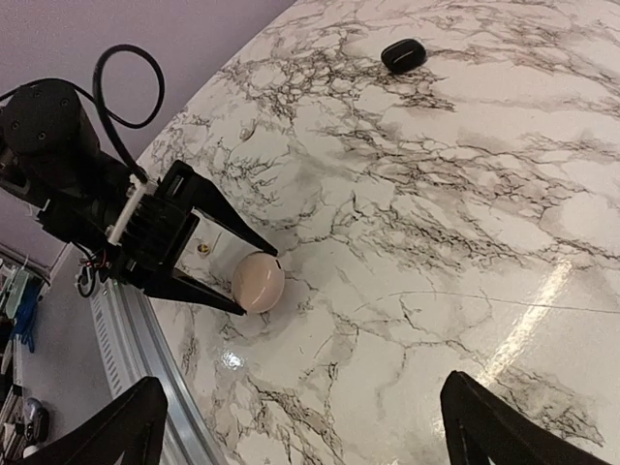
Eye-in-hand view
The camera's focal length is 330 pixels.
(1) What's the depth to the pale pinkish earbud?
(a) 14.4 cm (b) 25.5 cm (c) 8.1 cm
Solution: b
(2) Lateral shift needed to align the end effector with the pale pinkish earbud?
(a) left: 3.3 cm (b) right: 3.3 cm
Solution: a
